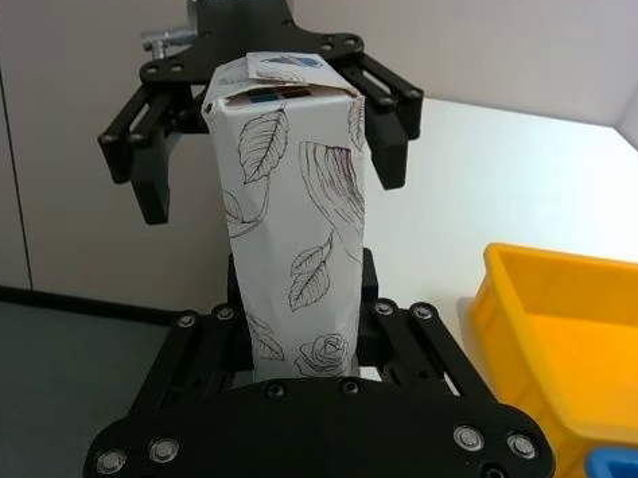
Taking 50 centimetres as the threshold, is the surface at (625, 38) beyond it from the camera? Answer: yes
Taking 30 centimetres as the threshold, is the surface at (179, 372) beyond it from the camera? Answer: no
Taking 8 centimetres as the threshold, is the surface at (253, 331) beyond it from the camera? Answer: yes
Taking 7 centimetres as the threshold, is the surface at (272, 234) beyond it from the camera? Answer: yes
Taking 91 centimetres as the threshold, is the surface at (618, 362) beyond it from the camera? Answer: no
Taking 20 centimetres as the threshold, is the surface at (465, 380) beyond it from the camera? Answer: no
